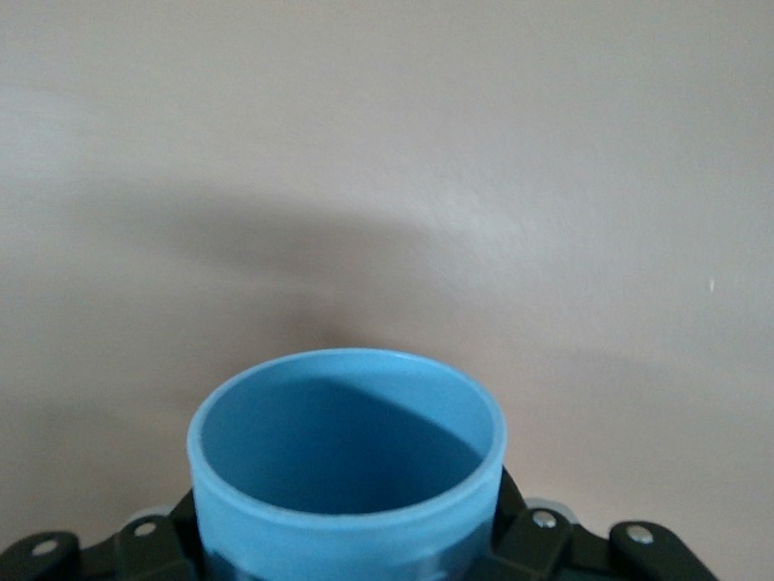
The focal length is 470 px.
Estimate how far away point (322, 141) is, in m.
0.277
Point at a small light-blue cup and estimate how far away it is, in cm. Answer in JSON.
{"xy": [347, 465], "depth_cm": 16.0}
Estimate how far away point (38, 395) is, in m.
0.296
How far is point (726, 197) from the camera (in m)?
0.281
